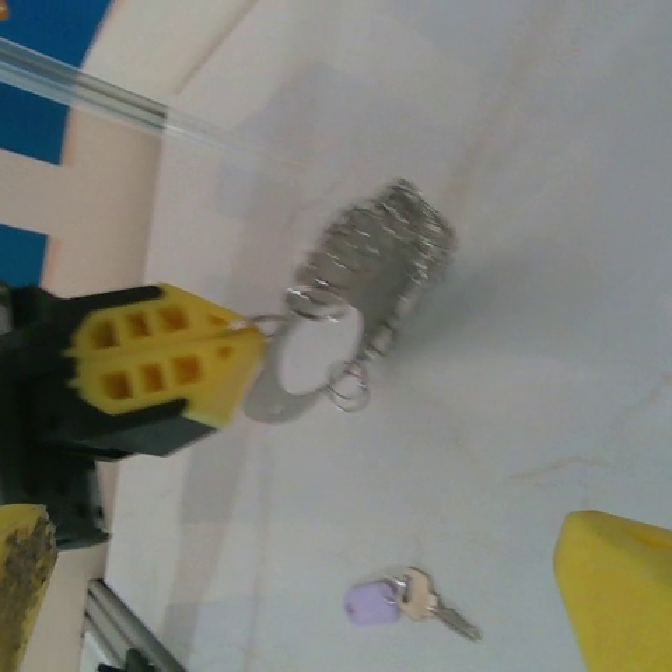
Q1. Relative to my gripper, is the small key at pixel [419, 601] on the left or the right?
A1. right

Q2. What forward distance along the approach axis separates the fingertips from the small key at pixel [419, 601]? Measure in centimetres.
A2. 13.0 cm

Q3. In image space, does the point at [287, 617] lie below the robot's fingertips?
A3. yes

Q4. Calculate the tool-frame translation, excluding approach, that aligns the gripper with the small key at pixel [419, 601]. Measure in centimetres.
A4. right 6.3 cm; down 18.6 cm

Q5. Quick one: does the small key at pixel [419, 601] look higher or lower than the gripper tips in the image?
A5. lower

